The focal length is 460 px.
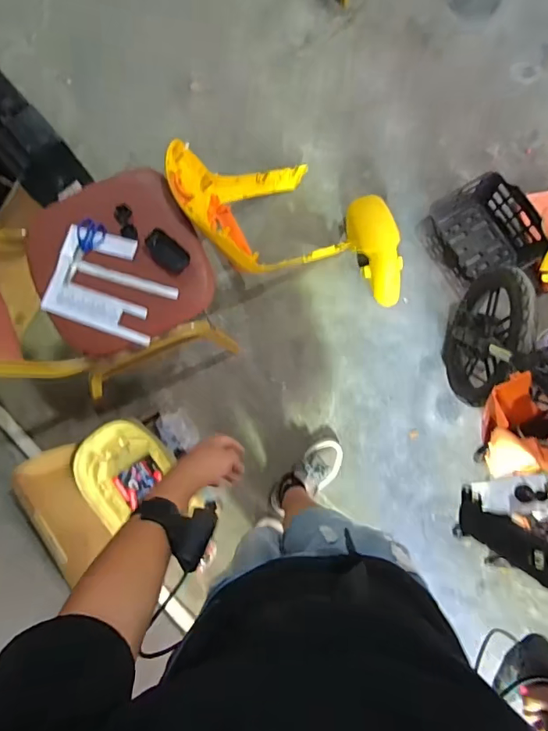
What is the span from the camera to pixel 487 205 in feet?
5.074

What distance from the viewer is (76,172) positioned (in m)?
1.441

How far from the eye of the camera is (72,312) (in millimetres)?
1047

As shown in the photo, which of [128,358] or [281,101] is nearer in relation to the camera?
[128,358]

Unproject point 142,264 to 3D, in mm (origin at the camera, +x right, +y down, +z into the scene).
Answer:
(-302, -232, 1062)

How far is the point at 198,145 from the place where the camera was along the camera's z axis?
62.60 inches

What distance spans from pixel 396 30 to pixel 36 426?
71.65 inches

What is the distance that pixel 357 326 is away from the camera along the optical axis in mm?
1491

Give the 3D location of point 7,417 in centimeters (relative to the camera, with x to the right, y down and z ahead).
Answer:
(-82.0, 16.0, 142.2)

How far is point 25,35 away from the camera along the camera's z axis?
1662 millimetres

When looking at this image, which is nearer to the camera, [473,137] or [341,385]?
[341,385]

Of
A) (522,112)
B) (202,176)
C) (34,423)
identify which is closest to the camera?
(202,176)

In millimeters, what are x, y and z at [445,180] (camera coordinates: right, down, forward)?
(595, -644, 1605)

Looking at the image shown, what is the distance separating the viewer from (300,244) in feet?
4.998

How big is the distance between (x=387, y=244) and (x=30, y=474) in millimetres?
1184

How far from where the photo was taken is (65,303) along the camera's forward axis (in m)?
1.047

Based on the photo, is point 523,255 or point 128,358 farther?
point 523,255

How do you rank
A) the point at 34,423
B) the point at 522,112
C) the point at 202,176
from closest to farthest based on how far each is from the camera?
1. the point at 202,176
2. the point at 34,423
3. the point at 522,112

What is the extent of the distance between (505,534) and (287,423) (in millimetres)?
843

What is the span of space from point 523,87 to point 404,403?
1.321 m

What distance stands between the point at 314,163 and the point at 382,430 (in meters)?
0.930

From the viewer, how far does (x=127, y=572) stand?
0.483 m

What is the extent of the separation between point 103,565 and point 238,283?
113.0 cm
